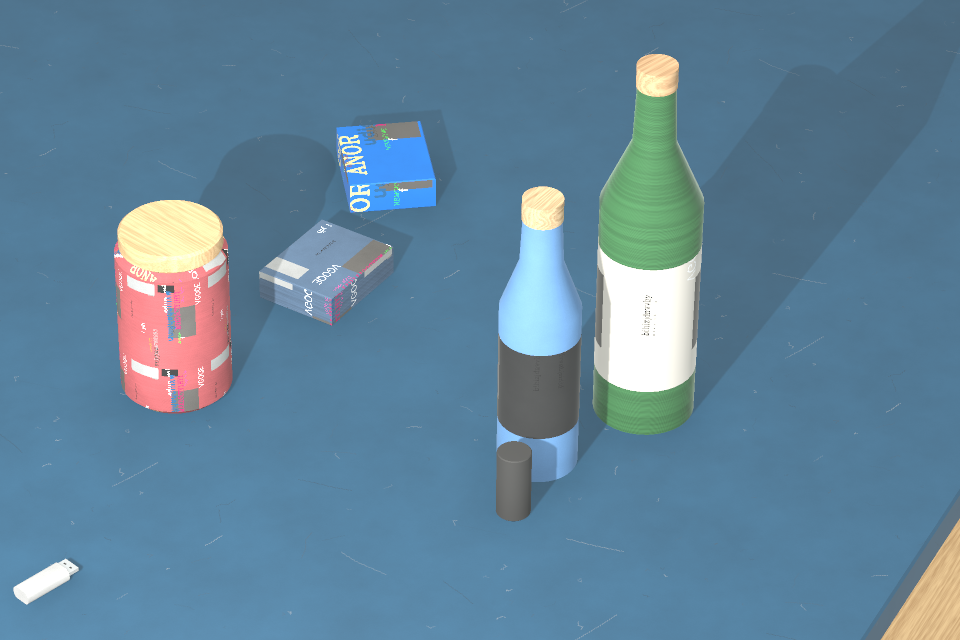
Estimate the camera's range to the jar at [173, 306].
285 cm.
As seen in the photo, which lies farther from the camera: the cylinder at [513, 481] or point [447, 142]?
Point [447, 142].
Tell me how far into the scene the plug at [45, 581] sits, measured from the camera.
274 cm.
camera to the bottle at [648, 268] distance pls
281 cm.
